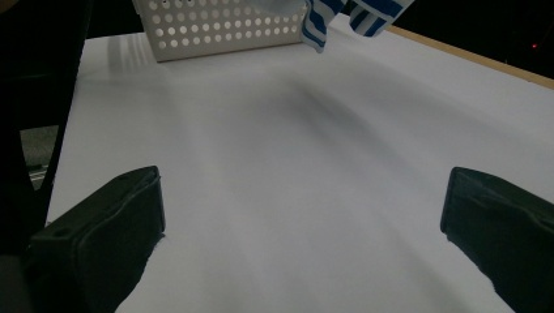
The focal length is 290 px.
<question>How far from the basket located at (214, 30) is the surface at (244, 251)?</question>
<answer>Roughly 32.2cm</answer>
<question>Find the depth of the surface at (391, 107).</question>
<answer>Roughly 29.4cm</answer>
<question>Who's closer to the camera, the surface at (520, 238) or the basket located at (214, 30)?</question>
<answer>The surface at (520, 238)</answer>
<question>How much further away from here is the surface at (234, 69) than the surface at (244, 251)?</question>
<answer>Roughly 20.3cm</answer>
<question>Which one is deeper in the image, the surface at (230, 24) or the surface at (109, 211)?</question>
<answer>The surface at (230, 24)</answer>
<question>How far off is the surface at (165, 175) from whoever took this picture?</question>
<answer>Roughly 21.3cm</answer>
